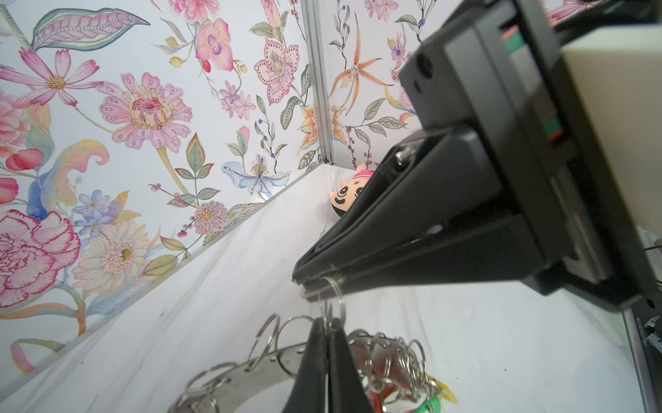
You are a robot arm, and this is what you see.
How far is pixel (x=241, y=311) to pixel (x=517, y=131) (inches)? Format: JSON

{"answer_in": 17.9}

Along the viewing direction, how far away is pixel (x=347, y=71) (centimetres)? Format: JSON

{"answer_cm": 71.4}

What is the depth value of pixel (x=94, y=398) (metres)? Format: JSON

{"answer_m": 0.334}

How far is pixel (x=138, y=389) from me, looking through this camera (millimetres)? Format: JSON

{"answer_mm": 336}

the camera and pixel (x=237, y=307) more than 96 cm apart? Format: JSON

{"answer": false}

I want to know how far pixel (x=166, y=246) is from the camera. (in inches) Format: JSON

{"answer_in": 21.1}

